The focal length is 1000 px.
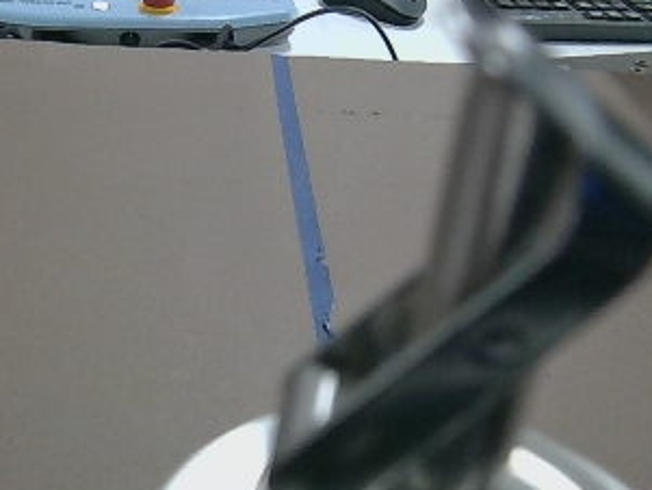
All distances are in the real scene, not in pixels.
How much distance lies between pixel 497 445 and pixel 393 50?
78.9 cm

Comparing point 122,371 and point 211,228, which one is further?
point 211,228

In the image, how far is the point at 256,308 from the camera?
1.293ft

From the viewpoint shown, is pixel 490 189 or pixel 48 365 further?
pixel 48 365

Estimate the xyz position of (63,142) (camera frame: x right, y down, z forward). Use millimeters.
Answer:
(-131, -52, 492)

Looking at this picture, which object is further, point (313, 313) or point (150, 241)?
point (150, 241)

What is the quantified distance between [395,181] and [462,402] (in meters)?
0.352

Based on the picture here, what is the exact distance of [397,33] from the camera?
0.968 metres

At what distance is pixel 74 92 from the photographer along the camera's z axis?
1.780 ft

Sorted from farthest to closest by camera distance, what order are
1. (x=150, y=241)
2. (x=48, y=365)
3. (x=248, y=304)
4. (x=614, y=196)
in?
(x=150, y=241) → (x=248, y=304) → (x=48, y=365) → (x=614, y=196)

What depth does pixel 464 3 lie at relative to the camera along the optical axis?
3.410 feet

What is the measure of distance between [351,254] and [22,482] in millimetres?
185

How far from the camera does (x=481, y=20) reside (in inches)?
38.99

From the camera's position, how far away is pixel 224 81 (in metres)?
0.579

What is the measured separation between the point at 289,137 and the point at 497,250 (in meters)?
0.386

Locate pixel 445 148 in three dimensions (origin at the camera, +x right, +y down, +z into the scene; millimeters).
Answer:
(62, -50, 537)

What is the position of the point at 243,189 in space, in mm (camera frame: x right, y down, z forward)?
(-39, -26, 474)

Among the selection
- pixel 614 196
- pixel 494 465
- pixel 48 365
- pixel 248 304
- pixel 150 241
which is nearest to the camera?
pixel 614 196

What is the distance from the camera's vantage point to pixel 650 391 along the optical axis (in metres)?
0.383

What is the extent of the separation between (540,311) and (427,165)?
376 millimetres

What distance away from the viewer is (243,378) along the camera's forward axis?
1.172ft

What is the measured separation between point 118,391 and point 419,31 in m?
0.700

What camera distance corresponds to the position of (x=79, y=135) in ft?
1.644
